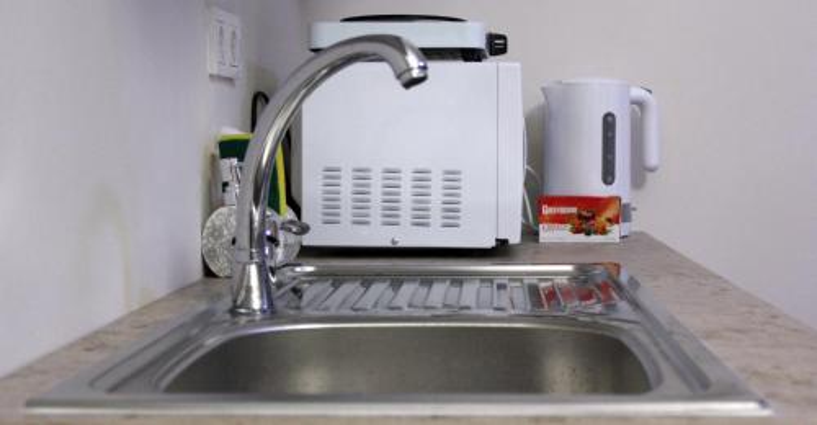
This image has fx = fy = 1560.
Figure out whether the white electric kettle or the green sponge is nearer the camera. Tell me briefly.

The green sponge sits closer.

Tell me the depth offset from the white switch plate at x=224, y=44 to the cardboard product box at x=579, y=219. Tell me briefly.

The cardboard product box at x=579, y=219 is farther by 0.31 m.

Find out if the point at x=476, y=224 is farther than 3.5 m from the camera

No

what depth is the point at x=85, y=211 at
Tell me briefly.

Depth: 1.47 m.

What's the z-distance of the point at x=816, y=167 from the camera? Tell me briefly.

Approximately 2.42 m.

what depth is the point at x=750, y=12 at
Tell me briefly.

The point at x=750, y=12 sits about 2.41 m away.

